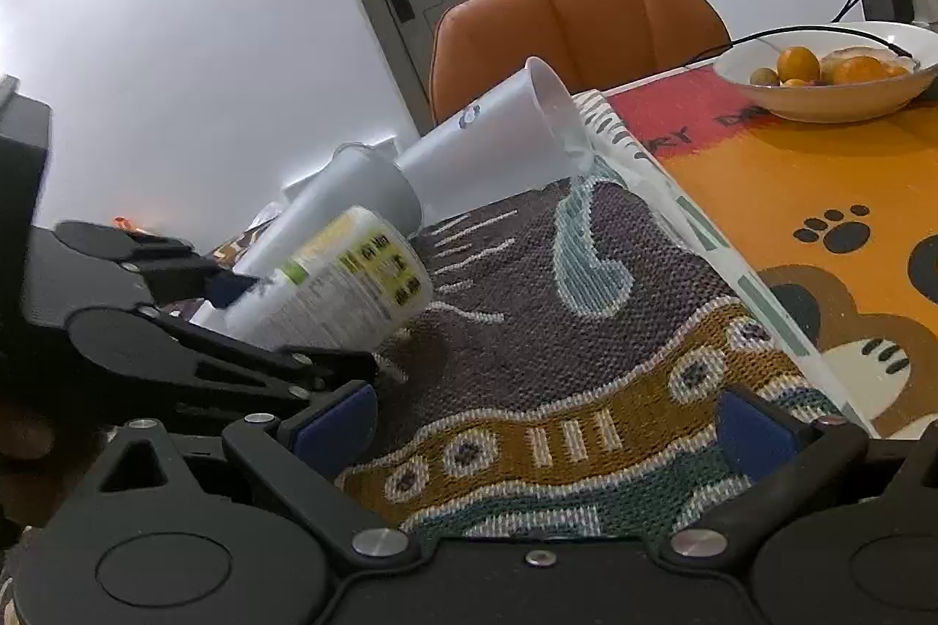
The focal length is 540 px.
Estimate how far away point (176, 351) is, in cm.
14.1
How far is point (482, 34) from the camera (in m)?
0.771
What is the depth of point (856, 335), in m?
0.182
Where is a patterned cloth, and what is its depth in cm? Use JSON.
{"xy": [547, 398], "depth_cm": 20.1}
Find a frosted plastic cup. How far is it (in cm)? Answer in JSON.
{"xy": [519, 139], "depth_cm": 33.2}
